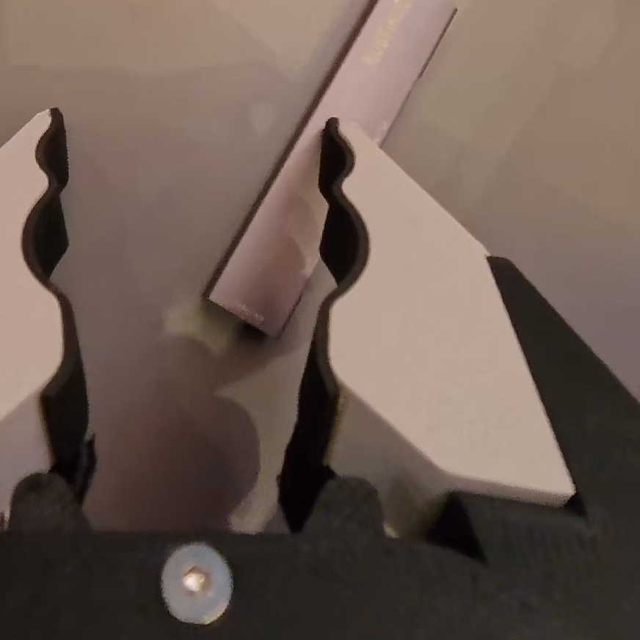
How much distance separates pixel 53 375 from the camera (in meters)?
0.069

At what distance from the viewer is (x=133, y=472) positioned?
0.152m

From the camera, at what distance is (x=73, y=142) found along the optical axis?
13.6cm

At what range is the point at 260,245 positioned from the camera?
0.151 metres

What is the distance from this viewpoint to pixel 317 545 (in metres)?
0.060

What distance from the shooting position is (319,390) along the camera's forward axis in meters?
0.079

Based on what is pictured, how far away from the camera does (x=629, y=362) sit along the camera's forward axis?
0.197 metres

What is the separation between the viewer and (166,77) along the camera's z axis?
0.142 meters
